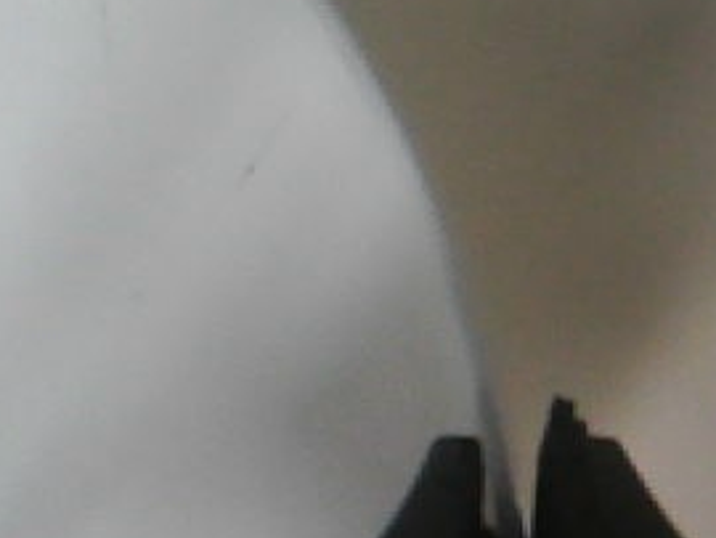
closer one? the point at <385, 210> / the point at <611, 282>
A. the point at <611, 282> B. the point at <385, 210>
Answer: B
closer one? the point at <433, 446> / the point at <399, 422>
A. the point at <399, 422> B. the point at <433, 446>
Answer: B
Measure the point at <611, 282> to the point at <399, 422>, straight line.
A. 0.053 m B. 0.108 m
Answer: A
